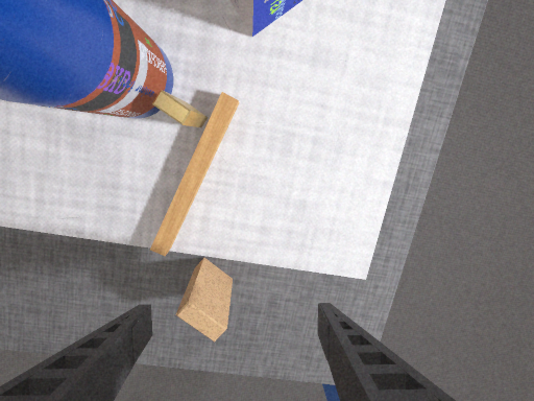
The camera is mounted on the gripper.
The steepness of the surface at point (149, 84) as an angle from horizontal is 90 deg.
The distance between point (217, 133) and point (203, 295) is 3.7 inches.
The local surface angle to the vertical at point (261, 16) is 0 deg.
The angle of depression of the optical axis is 76 deg.
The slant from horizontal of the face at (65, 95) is 89 deg.
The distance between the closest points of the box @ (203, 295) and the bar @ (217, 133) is 0.9 inches.
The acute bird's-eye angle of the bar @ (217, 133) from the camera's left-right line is 63 deg.
